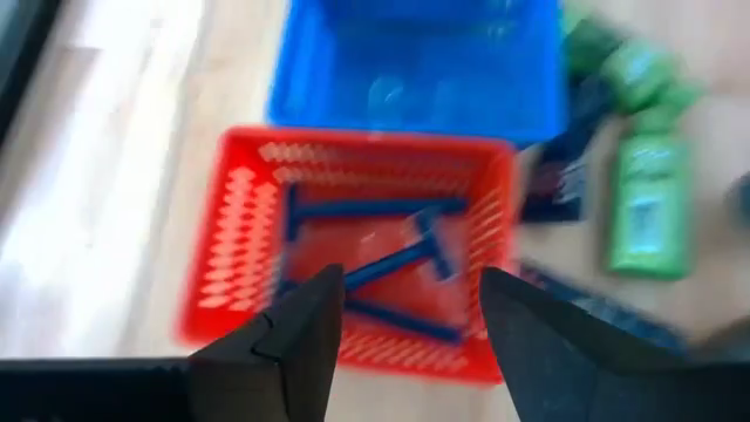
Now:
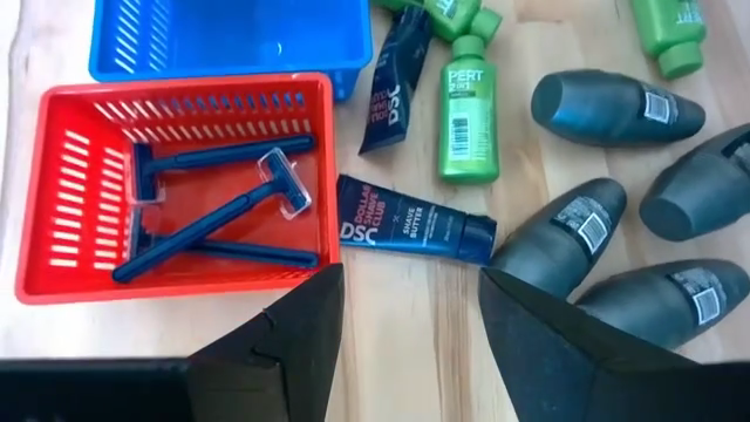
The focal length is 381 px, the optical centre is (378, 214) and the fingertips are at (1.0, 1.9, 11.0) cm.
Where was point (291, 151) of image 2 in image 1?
[440, 211]
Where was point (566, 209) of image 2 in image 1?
out of view
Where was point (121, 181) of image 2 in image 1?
[270, 219]
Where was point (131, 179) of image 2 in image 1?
[282, 220]
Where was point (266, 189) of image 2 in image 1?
[412, 250]
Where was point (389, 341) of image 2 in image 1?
out of view
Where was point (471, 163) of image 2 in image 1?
[654, 258]
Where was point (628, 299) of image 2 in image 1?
out of view
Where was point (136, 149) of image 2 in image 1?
[290, 190]
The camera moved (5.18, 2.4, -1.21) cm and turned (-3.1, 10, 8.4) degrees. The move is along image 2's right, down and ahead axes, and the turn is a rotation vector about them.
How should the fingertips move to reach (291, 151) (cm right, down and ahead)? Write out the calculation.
Same point in image 1: (440, 211)
Lens distortion: small
Without the rotation = (440, 211) rotated by (3.1, -10, -8.4) degrees = (371, 186)
Shift in x = 371 − 291 = 80 px
Pixels from centre = 371 − 378 = -7 px
Depth = (focal length × move right − pixels from centre × move ahead) ÷ shift = (381 × 5.18 − (-7) × (-1.21)) ÷ 80 = (1973.58 − 8.47) ÷ 80 = 1965.11 ÷ 80 = 24.6 cm
Right of the camera = (x − centre x) × depth ÷ focal length = (291 − 378) × 24.6 ÷ 381 = -5.6 cm
Down from the camera = (y − centre y) × depth ÷ focal length = (151 − 214) × 24.6 ÷ 381 = -4.1 cm
Offset = (right, down, depth) − fingertips = (-5.6, -4.1, 24.6) − (1.0, 1.9, 11.0) = (-6.6, -6.0, 13.6) cm
Between the fingers? no
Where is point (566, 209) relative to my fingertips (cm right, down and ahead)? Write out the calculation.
Same point in image 1: out of view, so can't triangulate
Depth ≈ 21.8 cm
Right of the camera = (x − centre x) × depth ÷ focal length = (566 − 378) × 21.8 ÷ 381 = 10.8 cm
Down from the camera = (y − centre y) × depth ÷ focal length = (209 − 214) × 21.8 ÷ 381 = -0.3 cm
Offset = (right, down, depth) − fingertips = (10.8, -0.3, 21.8) − (1.0, 1.9, 11.0) = (9.8, -2.2, 10.8) cm
Between the fingers? no
